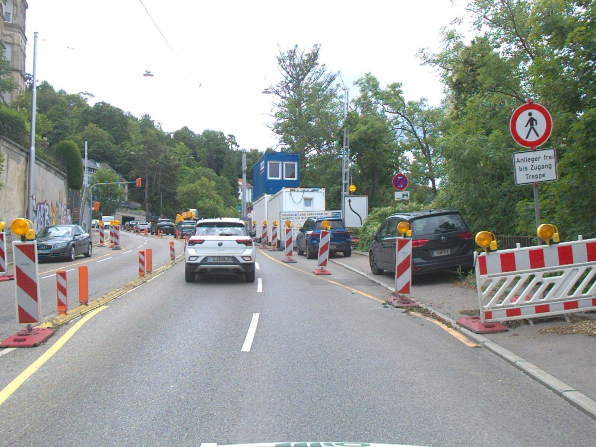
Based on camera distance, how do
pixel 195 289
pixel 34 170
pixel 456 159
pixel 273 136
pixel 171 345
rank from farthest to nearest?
1. pixel 273 136
2. pixel 34 170
3. pixel 456 159
4. pixel 195 289
5. pixel 171 345

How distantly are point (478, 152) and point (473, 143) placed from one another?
0.65m

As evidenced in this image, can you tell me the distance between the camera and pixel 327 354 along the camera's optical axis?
7.06 meters

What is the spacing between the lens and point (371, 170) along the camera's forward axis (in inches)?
1596

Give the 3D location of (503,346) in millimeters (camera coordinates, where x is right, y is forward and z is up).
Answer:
(2471, 7284, -1416)

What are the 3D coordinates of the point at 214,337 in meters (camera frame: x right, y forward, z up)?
(-1.13, 8.07, -1.46)

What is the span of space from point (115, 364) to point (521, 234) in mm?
10155

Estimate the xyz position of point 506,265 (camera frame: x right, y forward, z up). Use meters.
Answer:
(2.91, 8.42, -0.56)

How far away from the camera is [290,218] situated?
32.0m

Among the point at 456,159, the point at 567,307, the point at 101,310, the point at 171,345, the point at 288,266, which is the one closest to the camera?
the point at 171,345

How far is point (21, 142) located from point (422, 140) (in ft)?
71.2

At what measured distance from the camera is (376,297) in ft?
41.1

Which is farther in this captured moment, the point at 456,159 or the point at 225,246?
the point at 456,159

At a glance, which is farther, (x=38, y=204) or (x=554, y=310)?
(x=38, y=204)

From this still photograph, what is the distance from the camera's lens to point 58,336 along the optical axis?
810 centimetres

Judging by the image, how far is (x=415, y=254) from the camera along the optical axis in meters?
11.6

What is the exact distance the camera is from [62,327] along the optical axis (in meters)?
8.92

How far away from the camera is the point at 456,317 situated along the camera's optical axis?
968 cm

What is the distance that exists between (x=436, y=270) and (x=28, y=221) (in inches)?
869

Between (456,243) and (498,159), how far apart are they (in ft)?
10.5

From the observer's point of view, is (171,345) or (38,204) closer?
(171,345)

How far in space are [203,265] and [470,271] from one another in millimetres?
6067

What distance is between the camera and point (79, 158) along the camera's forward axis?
2169 inches
